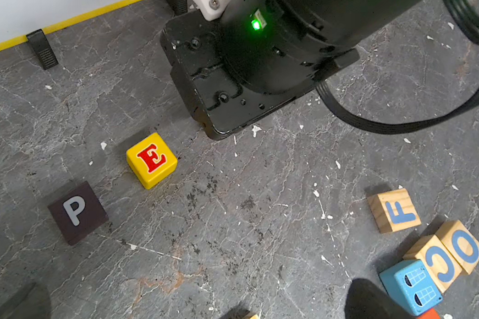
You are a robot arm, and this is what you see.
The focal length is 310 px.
teleop here, will the plain wooden block at (393, 208) fit between the pads at 6 cm open? Answer: Yes.
